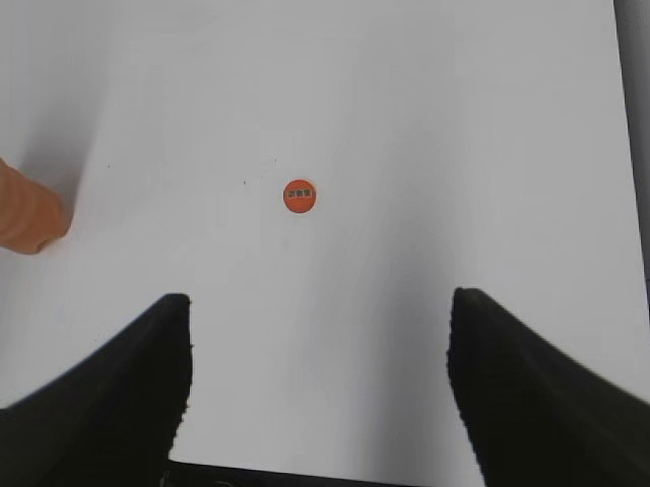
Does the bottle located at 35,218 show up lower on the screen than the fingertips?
no
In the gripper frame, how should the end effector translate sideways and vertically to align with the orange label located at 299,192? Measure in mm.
left by 16, down by 88
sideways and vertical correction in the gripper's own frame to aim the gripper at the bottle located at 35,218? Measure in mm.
left by 229, down by 91
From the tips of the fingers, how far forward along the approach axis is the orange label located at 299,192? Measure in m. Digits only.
0.331
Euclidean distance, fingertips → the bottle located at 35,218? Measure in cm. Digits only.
37.4
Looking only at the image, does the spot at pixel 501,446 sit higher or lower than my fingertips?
lower
